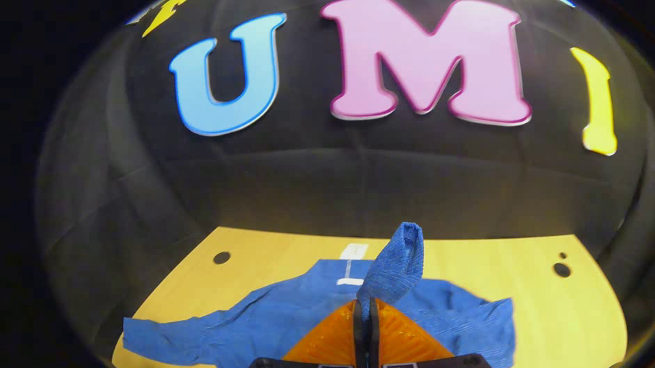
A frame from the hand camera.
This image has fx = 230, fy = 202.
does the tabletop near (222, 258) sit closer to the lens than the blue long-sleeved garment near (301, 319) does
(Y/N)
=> N.
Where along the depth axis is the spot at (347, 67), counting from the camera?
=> Approx. 0.347 meters.
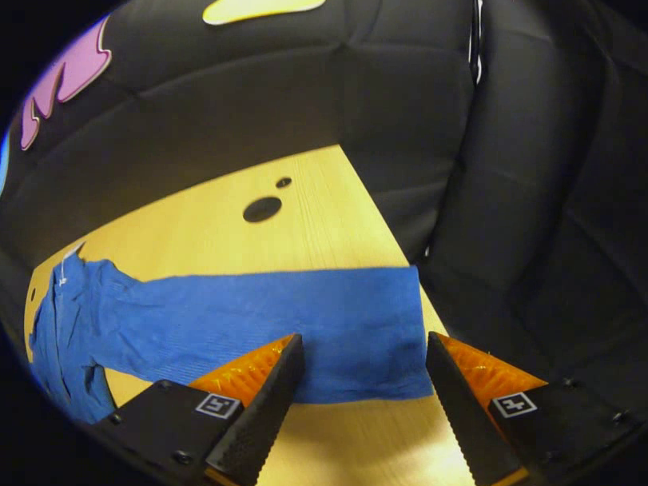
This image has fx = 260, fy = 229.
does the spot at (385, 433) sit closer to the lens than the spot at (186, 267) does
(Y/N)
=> Y.
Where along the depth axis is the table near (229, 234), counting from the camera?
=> Approx. 0.325 meters.
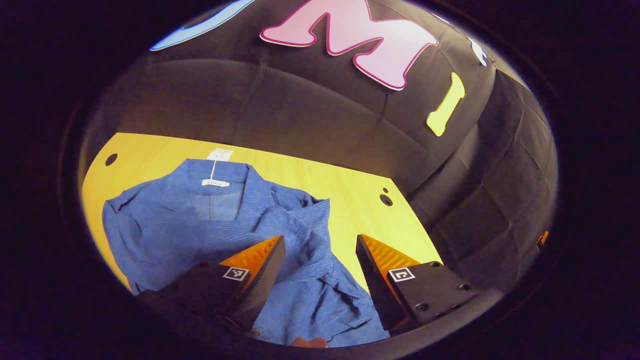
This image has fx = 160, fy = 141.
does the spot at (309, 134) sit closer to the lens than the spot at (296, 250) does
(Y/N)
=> N.
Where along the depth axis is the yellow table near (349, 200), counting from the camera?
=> Approx. 0.404 meters.
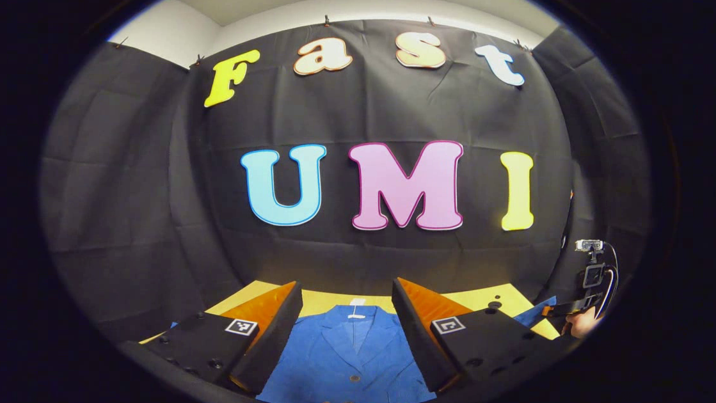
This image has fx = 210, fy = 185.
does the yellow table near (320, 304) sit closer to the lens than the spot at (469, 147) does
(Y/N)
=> N.
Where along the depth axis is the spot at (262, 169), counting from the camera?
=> Approx. 0.696 meters.
